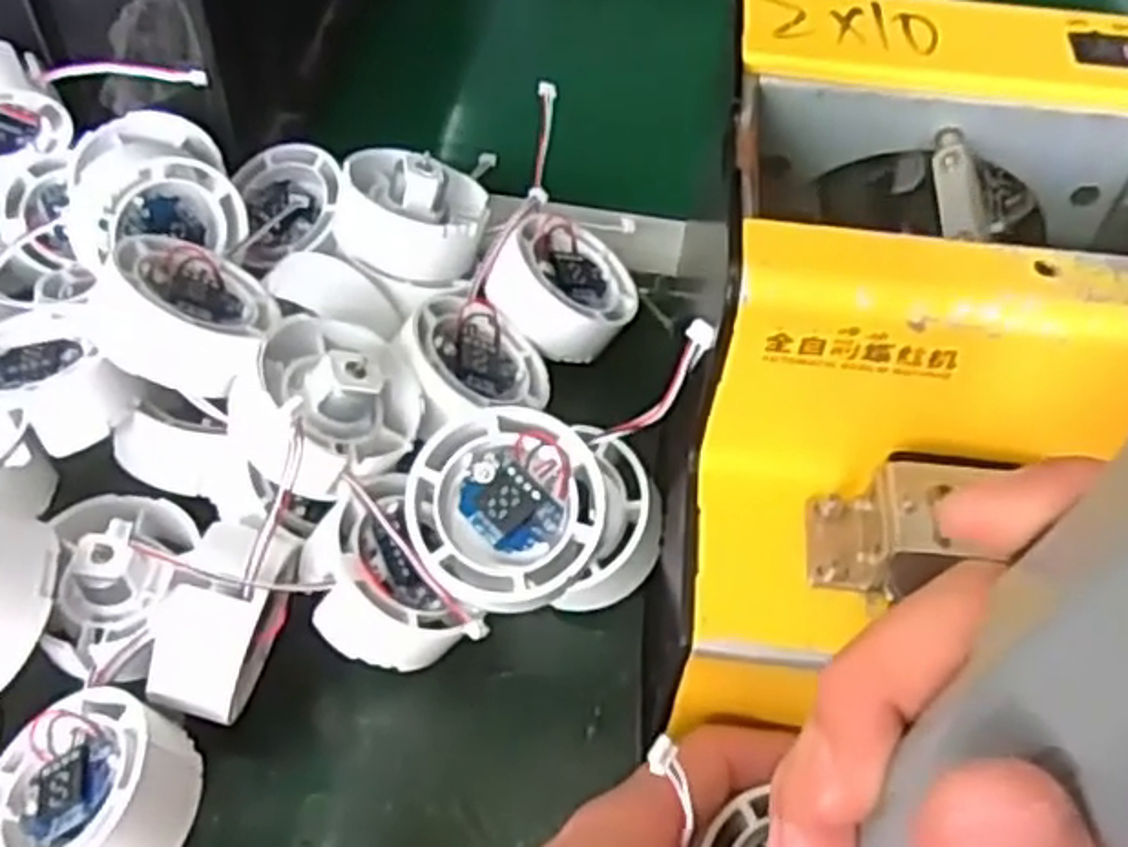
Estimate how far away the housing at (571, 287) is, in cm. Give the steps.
Edge pixels: (508, 238), (614, 339)
Actual size ≈ 5.5 cm
Apparent size = √((614 - 508)² + (339 - 238)²) = 146 px
Focal length ≈ 1080 px
Distance = focal length · actual size / apparent size = 1080 · 5.5 / 146 = 40.7 cm
